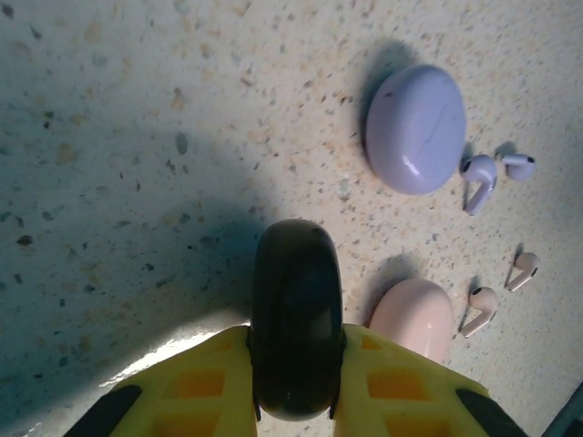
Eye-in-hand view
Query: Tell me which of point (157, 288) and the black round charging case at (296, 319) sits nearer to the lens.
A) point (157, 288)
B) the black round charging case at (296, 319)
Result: B) the black round charging case at (296, 319)
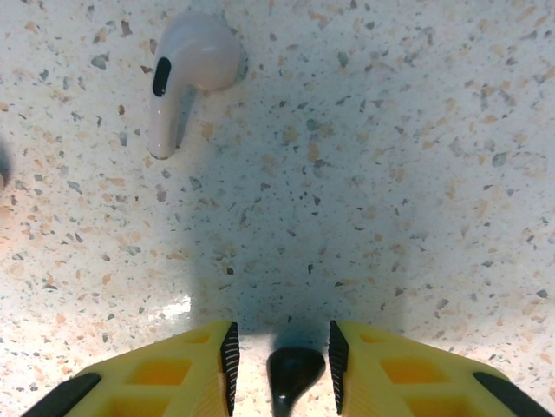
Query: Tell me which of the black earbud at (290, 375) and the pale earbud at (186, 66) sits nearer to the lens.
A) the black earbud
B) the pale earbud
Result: B) the pale earbud
